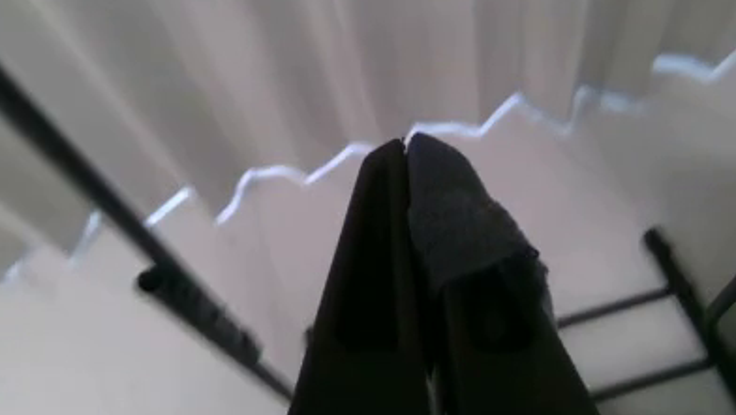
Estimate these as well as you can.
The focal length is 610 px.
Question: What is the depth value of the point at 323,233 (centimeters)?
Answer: Estimated at 137 cm.

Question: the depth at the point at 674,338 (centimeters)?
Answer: Depth: 115 cm.

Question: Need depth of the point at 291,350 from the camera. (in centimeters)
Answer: It's 125 cm away.

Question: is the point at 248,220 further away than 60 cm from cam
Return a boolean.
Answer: true

